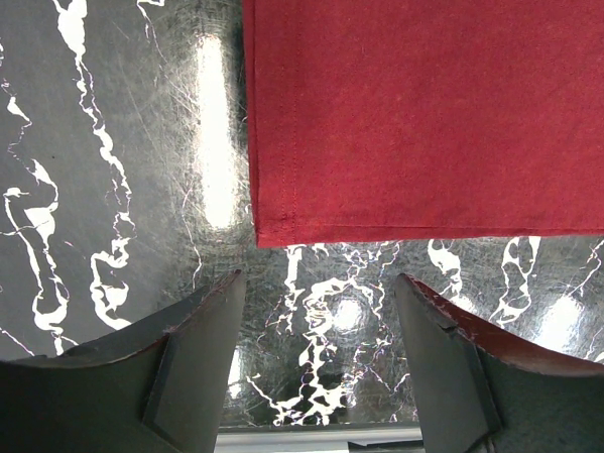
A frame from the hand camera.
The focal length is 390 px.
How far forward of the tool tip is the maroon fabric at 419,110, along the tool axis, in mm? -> 102 mm along the approach axis.
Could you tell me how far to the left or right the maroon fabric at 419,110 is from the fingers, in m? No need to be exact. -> Looks like 0.05 m to the right.
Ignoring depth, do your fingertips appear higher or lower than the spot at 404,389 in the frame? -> The fingertips are higher in the frame.
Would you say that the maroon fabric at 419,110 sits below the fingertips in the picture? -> No.
